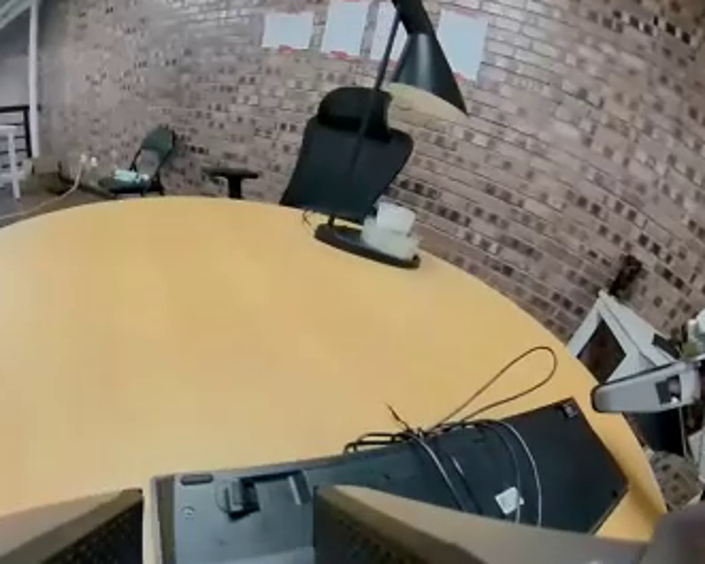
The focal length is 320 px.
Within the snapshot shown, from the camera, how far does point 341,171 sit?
1.314 meters

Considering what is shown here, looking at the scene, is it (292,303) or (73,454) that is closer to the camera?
(73,454)

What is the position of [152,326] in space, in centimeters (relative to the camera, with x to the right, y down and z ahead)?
(-17.8, 3.7, 24.9)

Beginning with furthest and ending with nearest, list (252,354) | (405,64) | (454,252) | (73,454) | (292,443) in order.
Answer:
(454,252) → (405,64) → (252,354) → (292,443) → (73,454)

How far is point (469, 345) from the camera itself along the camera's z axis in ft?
1.444

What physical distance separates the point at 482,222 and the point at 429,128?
1.610 feet

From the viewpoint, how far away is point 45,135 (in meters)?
2.659

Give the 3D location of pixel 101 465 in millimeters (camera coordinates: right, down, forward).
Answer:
(-138, 106, 126)

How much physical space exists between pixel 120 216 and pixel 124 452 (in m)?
0.476

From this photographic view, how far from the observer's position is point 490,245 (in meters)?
1.613

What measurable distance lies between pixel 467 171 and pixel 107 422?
5.530 ft

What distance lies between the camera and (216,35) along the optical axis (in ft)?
5.690

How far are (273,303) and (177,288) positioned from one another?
0.366 ft

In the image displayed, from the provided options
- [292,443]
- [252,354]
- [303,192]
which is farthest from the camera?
[303,192]

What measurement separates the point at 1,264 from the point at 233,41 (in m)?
2.102

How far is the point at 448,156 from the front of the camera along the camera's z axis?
1.574m

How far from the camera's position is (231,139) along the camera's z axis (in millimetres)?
1924

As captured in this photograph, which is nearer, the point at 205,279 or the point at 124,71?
the point at 205,279

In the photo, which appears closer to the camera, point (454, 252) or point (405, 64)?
point (405, 64)

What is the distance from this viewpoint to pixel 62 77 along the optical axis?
2.278 m

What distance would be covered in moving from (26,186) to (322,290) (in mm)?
3990

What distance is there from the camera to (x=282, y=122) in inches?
70.49

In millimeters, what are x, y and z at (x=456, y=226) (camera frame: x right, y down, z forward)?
(504, -266, 1647)
